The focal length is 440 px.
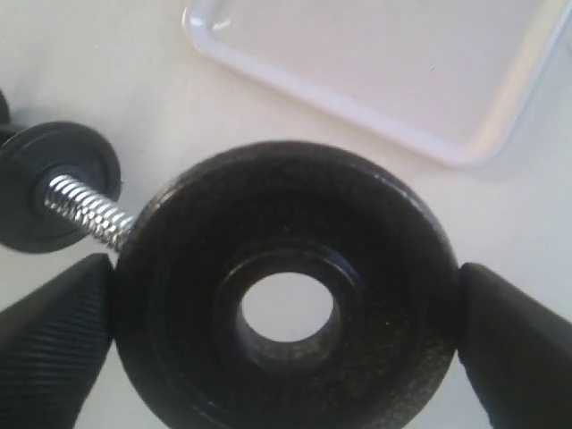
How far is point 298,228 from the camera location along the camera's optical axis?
0.100 metres

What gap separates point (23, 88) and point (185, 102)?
0.526 feet

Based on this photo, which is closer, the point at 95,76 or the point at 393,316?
the point at 393,316

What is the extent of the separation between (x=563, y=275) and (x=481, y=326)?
11.66 inches

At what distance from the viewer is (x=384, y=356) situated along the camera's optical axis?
0.104 m

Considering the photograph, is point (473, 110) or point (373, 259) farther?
point (473, 110)

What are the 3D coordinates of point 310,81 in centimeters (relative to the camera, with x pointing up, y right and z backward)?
(9.4, 2.2, -37.1)

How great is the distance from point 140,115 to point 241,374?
1.105 ft

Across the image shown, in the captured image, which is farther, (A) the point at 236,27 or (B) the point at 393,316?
(A) the point at 236,27

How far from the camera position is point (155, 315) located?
100 mm

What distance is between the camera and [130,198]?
397 mm

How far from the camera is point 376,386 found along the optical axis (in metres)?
0.104

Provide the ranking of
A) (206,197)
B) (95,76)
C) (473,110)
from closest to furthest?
(206,197)
(473,110)
(95,76)

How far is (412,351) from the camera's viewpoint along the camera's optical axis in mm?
103

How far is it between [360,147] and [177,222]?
0.285 metres

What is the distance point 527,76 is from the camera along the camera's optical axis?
347 mm

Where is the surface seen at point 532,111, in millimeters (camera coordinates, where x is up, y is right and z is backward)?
(64, 192, -345)

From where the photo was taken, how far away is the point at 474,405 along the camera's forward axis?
344mm

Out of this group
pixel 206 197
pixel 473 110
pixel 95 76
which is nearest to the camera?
pixel 206 197

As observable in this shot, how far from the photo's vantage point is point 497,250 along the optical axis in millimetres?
345

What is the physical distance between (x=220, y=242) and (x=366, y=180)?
0.036 metres

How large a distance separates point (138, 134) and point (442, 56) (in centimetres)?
26.7

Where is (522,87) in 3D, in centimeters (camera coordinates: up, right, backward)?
(8.3, 18.5, -34.7)
